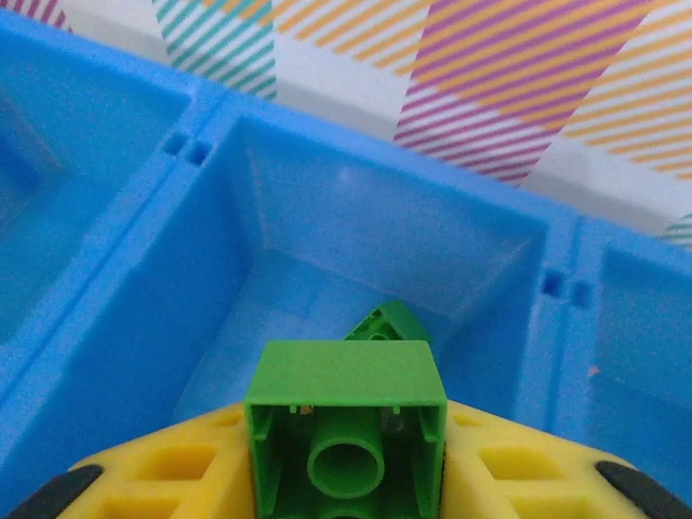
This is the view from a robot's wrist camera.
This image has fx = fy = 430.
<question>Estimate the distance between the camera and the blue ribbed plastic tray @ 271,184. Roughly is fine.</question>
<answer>207 millimeters.</answer>
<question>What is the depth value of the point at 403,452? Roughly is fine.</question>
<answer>The camera is 81 millimeters from the point at 403,452.</answer>
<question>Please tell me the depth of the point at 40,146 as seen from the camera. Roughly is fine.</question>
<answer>Somewhere near 260 millimeters.</answer>
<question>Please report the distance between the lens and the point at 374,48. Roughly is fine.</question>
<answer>The depth is 235 millimeters.</answer>
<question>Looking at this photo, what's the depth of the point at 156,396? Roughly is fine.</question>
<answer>Estimated at 194 millimeters.</answer>
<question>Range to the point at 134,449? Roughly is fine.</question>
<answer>It's 68 millimeters away.</answer>
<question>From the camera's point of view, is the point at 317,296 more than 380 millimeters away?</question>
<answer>No.</answer>
